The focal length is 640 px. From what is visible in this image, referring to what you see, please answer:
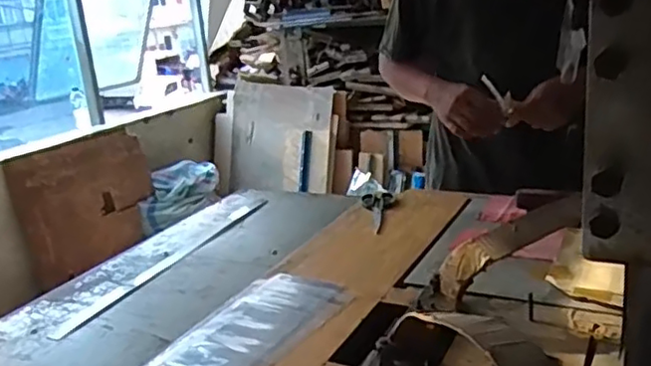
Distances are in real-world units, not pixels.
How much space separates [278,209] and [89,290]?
445 mm

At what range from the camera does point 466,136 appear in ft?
4.202

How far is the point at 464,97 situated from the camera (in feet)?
4.142

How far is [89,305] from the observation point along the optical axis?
3.399 feet

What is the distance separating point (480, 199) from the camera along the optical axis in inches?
51.13

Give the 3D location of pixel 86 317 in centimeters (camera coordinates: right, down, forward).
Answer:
(-37.5, 21.1, 100.6)

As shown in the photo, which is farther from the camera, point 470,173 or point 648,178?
point 470,173

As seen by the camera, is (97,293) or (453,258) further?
(97,293)

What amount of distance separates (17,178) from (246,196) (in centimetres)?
159.5

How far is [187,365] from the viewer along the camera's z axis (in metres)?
0.819

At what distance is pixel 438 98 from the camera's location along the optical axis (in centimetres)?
131.5

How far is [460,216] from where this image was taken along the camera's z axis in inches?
47.60

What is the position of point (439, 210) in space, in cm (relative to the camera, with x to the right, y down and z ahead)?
(22.1, 5.3, 124.4)

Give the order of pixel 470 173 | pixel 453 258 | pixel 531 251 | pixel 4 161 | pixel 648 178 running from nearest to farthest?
pixel 648 178 < pixel 453 258 < pixel 531 251 < pixel 470 173 < pixel 4 161

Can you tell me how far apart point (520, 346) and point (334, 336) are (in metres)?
0.351

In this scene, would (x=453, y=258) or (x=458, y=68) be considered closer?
(x=453, y=258)

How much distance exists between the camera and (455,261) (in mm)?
839

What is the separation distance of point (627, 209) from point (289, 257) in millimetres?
849

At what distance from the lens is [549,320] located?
847 millimetres

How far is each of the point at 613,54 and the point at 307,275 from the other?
0.802 meters

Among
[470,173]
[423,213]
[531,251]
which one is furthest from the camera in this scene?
[470,173]

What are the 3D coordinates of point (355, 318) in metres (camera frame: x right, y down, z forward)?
(0.042, 0.189, 0.896)

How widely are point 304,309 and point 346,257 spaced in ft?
0.610
